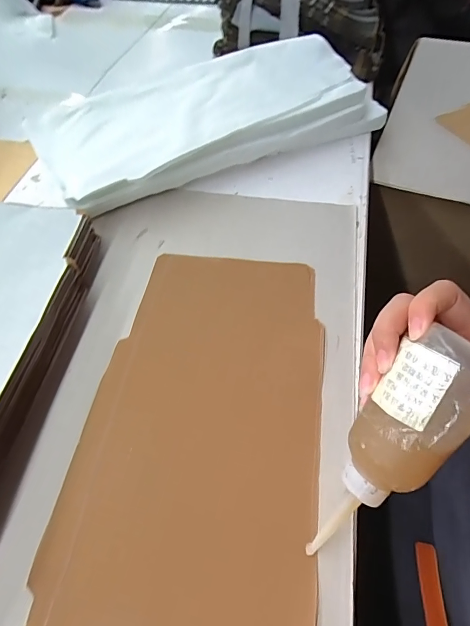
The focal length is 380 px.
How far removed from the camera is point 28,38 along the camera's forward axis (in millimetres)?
786

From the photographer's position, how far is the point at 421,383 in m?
0.21

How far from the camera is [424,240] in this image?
57.2 cm

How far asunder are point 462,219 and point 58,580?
0.59 meters

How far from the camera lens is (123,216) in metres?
0.45

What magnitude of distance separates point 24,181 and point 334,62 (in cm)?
45.1

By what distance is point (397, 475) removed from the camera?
0.745 ft

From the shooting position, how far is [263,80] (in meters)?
0.54

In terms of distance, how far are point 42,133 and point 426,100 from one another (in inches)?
30.80

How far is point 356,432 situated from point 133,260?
30.0 cm

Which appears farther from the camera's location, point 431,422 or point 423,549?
point 423,549

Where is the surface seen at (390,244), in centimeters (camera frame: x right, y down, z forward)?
(25.0, -11.0, 60.7)

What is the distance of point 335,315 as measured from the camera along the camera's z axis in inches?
14.56

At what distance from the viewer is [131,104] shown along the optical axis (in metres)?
0.48

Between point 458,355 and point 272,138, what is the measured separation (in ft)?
1.27

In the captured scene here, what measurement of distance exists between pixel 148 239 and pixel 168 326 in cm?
12.0

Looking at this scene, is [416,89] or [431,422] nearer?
[431,422]

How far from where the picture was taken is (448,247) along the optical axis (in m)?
0.56

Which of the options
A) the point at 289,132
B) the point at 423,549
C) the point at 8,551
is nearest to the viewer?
the point at 8,551

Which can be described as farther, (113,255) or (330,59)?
(330,59)

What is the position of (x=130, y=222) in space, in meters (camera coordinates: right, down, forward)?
(-0.124, -0.107, 0.450)

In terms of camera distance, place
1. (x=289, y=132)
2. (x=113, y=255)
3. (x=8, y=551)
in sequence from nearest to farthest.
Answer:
1. (x=8, y=551)
2. (x=113, y=255)
3. (x=289, y=132)

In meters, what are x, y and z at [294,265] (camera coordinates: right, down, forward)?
(0.064, -0.052, 0.409)
